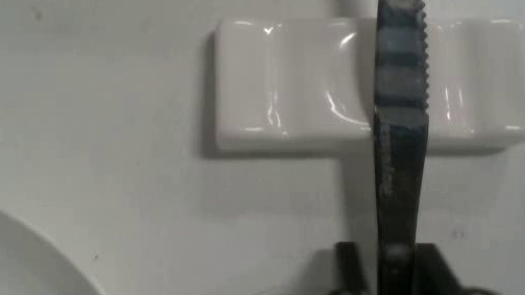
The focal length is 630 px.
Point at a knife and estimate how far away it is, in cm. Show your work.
Position in the image: (401, 49)
Edges: (373, 132), (427, 132)
Size in pixels = 427 - 373 = 54 px
True size ≈ 1.6 cm
Depth = focal length × true size / size in pixels = 630 × 1.6 / 54 = 18.7 cm
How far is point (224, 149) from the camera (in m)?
0.198
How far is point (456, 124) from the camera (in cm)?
19.6
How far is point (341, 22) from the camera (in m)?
0.199
